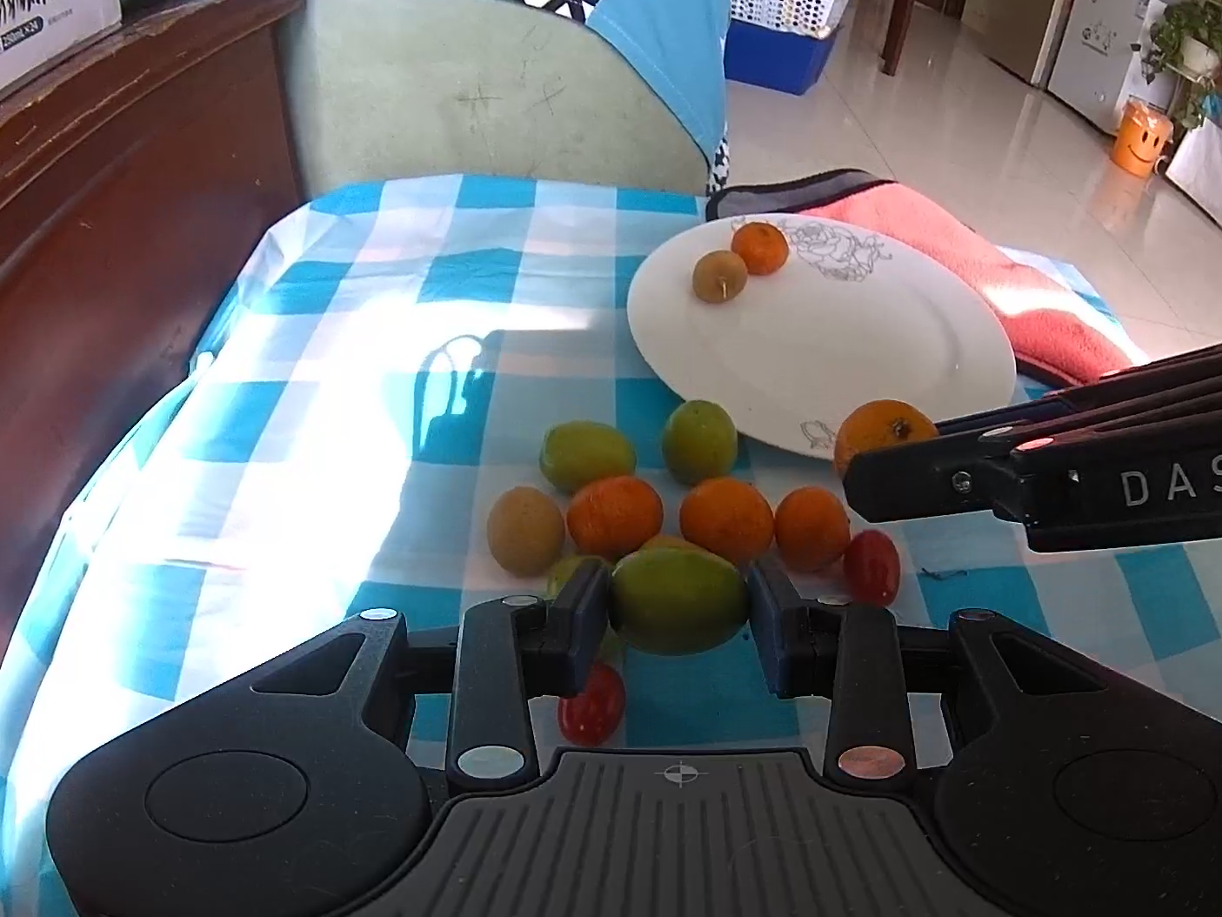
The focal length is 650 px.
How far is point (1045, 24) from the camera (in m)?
2.245
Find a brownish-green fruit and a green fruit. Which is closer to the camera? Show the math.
Brownish-green fruit: pixel (674, 603), depth ~ 13.6 cm
Green fruit: pixel (583, 453), depth ~ 23.6 cm
Compare the depths: 13.6 < 23.6
Answer: brownish-green fruit
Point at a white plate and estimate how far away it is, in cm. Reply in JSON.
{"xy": [858, 320], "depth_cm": 34.1}
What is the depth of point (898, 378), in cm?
30.9
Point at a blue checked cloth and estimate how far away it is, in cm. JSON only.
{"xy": [389, 359], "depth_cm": 29.6}
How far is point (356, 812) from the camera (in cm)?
4.8
